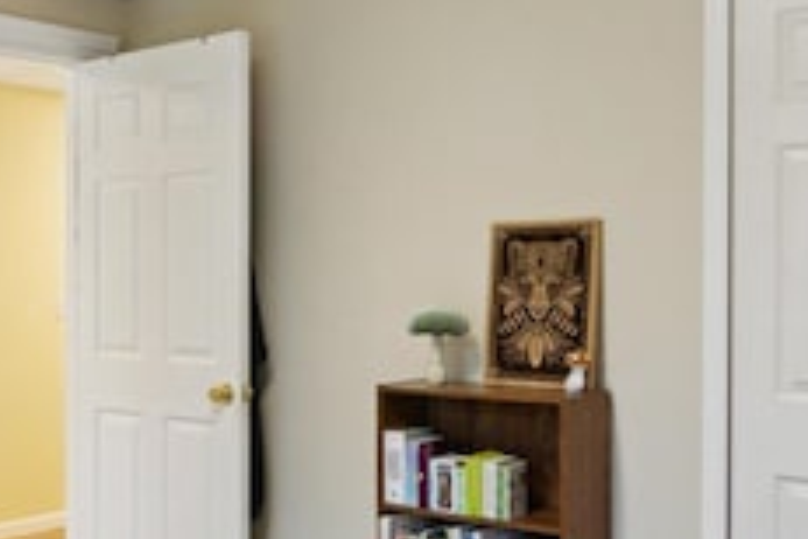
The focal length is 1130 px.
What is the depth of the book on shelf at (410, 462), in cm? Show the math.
Endpoints: (410, 427), (410, 507)
True span ≈ 23.0 cm
Span in the image = 507 - 427 = 80 px
Depth = focal length × true span / span in the image = 1130 × 23.0 / 80 = 324.9 cm
